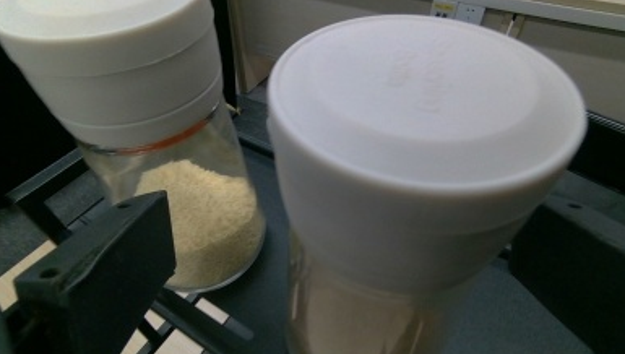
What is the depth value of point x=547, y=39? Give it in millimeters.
1660 mm.

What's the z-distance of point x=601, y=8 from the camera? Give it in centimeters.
145.8 cm.

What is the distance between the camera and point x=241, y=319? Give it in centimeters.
18.7 cm.

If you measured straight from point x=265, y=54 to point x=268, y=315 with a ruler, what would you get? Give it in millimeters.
2042 mm.

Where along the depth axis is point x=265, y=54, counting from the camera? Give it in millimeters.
2057 mm.

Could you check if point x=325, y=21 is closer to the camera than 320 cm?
Yes.

